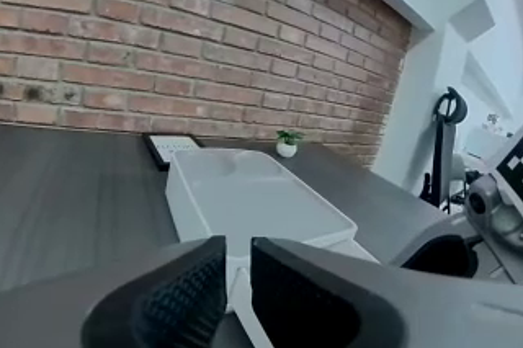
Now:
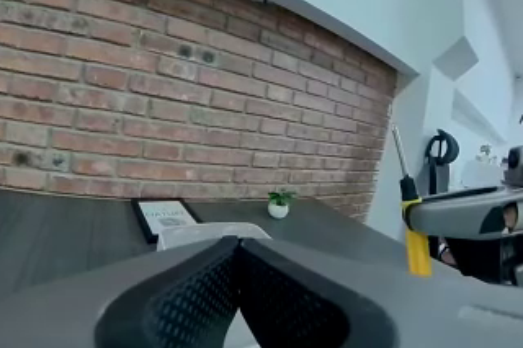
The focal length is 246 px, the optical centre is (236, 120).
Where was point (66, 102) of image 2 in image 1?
[77, 34]
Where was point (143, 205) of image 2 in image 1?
[154, 138]
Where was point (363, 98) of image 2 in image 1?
[375, 49]
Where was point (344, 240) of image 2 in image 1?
[348, 182]
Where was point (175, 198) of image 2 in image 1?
[186, 134]
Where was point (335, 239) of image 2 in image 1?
[341, 180]
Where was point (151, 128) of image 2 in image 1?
[162, 62]
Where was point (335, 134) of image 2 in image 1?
[345, 82]
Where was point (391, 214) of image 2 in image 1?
[395, 164]
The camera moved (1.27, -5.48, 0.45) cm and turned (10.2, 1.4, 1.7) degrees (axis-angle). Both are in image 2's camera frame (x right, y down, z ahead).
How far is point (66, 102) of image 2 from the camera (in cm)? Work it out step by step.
Same point in image 1: (77, 34)
Lens distortion: too large to triangulate
Depth ≈ 52.8 cm
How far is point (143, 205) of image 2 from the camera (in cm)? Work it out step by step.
Same point in image 1: (154, 138)
Lens distortion: too large to triangulate
Depth ≈ 59.7 cm
